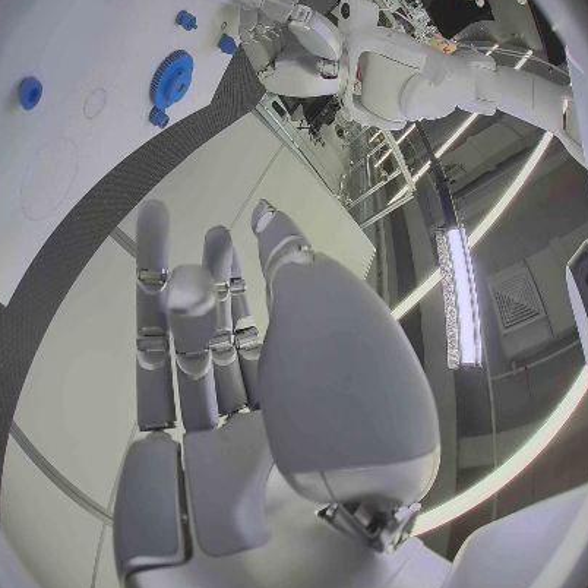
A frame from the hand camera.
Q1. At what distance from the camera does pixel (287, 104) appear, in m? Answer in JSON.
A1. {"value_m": 1.64}

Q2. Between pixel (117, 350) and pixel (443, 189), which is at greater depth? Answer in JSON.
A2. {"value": "pixel (117, 350)"}

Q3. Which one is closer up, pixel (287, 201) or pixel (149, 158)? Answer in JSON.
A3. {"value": "pixel (149, 158)"}

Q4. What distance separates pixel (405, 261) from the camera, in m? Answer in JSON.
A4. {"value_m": 2.51}

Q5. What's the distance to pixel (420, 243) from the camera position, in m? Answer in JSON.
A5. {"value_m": 2.39}

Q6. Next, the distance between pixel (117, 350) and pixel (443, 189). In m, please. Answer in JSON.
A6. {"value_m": 1.67}

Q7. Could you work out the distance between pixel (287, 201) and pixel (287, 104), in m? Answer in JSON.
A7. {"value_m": 1.01}

